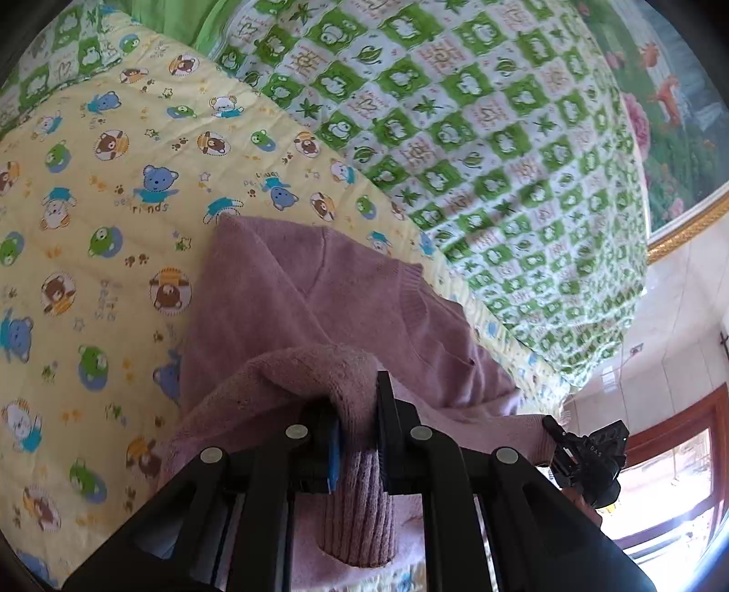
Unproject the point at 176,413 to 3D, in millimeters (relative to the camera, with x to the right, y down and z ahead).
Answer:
(-117, 69, 142)

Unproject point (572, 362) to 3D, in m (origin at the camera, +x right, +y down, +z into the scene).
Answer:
(0.555, 0.151, 0.568)

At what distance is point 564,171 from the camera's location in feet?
0.814

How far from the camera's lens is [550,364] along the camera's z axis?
59.0 centimetres

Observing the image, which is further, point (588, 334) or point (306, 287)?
point (588, 334)

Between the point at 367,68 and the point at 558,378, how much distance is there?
809 mm

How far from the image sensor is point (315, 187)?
0.258 meters

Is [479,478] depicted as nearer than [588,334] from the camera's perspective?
Yes

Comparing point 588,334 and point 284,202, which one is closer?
point 284,202

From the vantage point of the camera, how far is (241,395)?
107mm

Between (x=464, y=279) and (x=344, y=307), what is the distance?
0.857ft

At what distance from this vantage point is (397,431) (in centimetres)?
8.4

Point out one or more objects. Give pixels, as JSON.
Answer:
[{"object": "yellow bear sheet", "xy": [91, 182]}, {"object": "pink sweater", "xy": [319, 310]}]

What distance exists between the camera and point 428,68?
0.627 feet

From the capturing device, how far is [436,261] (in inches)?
14.37

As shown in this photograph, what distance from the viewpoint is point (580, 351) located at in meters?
0.551

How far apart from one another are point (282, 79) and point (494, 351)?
1.721ft

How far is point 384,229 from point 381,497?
0.884ft
